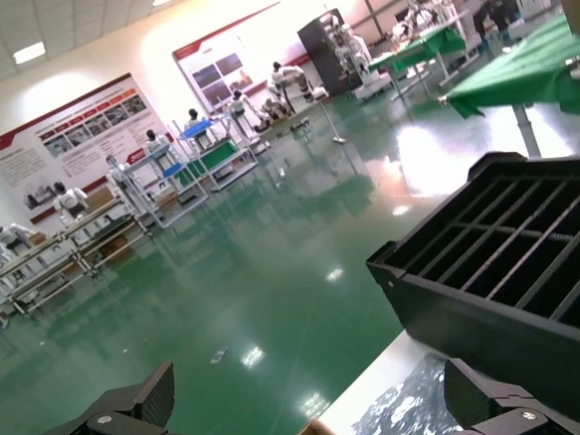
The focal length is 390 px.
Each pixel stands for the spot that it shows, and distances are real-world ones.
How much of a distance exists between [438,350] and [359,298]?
1.563 meters

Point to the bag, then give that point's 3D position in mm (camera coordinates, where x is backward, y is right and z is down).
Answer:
(409,414), at (-532, 163, 269)

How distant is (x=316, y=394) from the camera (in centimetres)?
169.9

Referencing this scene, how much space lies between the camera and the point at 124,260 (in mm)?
5638

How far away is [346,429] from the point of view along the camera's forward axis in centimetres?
55.8

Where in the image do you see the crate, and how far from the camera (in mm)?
(516,270), 474 mm

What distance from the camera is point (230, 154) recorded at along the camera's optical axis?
6.452 m

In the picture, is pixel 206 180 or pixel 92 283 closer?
pixel 92 283

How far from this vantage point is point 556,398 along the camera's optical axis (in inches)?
16.66

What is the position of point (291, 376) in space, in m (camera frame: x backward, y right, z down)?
(-1.882, 0.010, 0.764)

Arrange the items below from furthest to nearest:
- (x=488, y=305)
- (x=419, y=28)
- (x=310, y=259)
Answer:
(x=419, y=28)
(x=310, y=259)
(x=488, y=305)

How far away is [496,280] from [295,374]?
5.050 feet

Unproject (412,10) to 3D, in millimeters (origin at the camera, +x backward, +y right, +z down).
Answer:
(-5332, 1713, -2901)

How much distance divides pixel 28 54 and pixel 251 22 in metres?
3.715

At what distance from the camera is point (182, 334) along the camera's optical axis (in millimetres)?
2845

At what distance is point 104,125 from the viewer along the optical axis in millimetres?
6597

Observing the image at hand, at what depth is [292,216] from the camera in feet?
12.370

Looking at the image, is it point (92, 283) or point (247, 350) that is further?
point (92, 283)

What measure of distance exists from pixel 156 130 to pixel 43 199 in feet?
7.014
